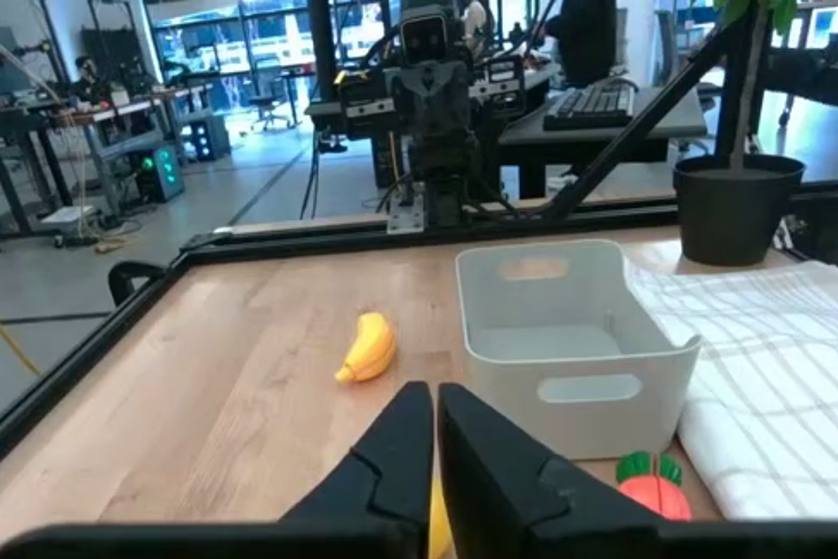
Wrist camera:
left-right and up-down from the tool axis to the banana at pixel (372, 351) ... left by 23 mm, down by 131 mm
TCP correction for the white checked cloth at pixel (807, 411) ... right by 254 mm, down by 120 mm
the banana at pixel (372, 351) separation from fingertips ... 354 mm
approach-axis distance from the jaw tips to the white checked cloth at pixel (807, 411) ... 210 mm
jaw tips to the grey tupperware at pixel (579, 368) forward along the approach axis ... 186 mm
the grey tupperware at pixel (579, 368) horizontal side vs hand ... right
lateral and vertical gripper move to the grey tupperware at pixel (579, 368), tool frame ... right by 96 mm, down by 78 mm
